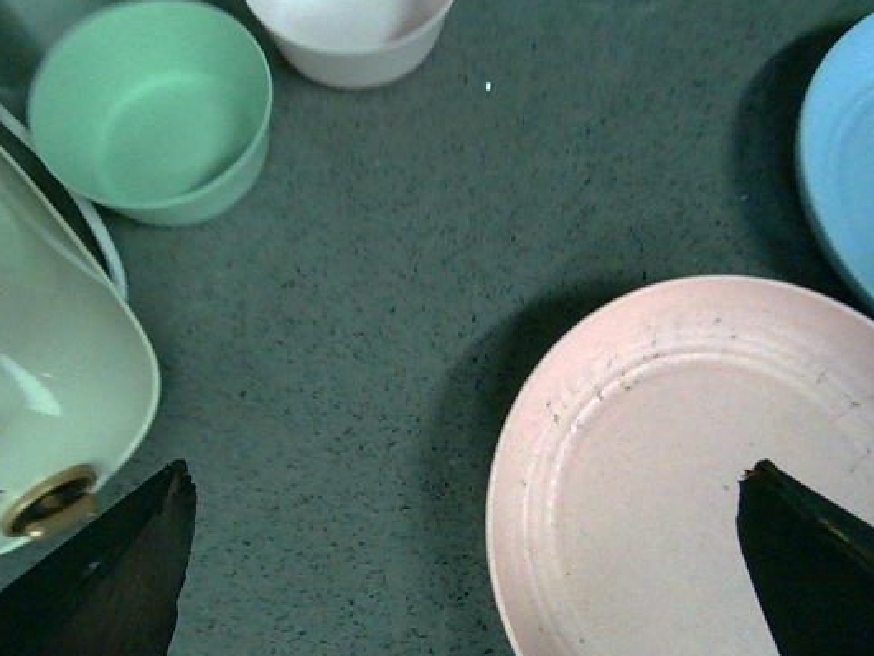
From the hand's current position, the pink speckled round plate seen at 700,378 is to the right.
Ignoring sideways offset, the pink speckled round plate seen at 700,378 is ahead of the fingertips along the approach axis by 19 cm.
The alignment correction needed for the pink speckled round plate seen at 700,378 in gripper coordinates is 14 cm to the right and 10 cm down.
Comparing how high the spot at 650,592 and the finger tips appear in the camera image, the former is lower.
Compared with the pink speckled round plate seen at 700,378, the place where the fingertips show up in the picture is lower.
